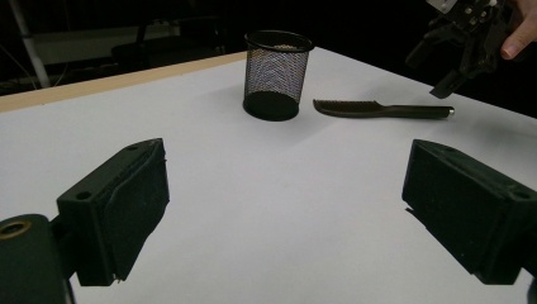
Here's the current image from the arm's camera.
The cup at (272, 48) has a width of 75 millimetres.
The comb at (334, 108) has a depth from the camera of 417 millimetres.
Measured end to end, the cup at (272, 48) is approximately 127 millimetres.
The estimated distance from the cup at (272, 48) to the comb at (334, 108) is 149 millimetres.
